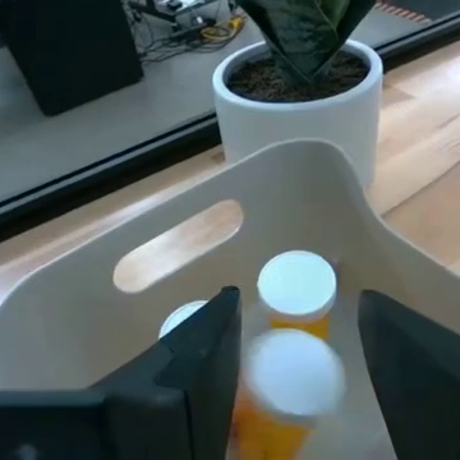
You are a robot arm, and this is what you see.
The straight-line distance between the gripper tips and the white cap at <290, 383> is one inch.
